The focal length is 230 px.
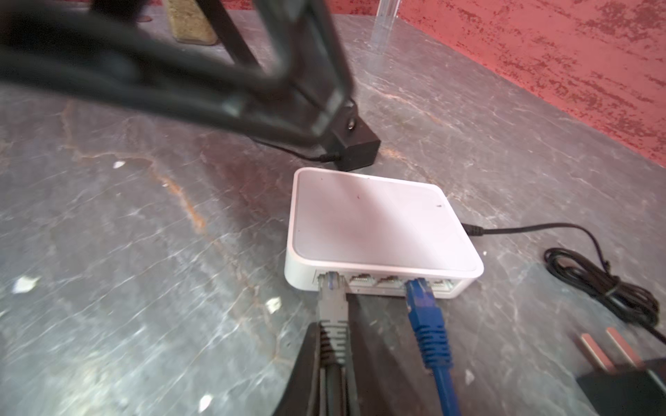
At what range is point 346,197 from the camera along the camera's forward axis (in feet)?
0.460

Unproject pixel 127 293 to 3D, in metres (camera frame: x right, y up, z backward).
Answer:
(-0.099, -0.042, -0.115)

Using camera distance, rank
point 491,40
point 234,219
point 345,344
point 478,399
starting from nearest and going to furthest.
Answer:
point 345,344, point 478,399, point 234,219, point 491,40

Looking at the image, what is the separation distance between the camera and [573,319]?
0.478ft

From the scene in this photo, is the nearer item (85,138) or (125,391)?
(125,391)

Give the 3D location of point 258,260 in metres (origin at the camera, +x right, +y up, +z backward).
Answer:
(-0.041, -0.032, -0.136)

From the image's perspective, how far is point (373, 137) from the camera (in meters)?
0.186

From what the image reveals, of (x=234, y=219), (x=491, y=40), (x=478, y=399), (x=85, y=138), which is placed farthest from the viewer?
(x=491, y=40)

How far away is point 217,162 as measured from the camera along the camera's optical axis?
17.8 cm

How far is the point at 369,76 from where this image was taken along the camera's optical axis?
1.065ft

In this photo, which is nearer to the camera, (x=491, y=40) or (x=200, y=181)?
(x=200, y=181)

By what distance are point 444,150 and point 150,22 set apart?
399 millimetres

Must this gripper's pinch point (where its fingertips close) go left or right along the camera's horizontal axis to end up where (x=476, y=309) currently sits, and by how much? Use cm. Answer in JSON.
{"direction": "right", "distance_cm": 8.9}

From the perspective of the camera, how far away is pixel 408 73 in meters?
0.353

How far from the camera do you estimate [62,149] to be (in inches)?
6.34

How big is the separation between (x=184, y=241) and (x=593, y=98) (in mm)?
556

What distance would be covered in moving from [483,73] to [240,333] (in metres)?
0.514

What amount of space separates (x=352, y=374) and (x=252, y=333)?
0.065m

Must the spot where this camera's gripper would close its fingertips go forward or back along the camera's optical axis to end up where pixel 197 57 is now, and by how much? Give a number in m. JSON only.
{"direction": "back", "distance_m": 0.064}

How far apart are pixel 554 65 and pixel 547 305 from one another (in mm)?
420

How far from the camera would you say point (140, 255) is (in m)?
0.127

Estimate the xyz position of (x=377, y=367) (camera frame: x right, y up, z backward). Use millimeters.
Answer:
(23, -75, -113)

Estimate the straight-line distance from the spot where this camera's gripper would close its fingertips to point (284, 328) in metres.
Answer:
0.032

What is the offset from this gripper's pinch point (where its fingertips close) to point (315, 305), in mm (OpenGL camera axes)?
(-6, -2, -31)

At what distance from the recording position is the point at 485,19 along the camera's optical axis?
17.42 inches

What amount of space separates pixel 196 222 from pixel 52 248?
0.067 meters
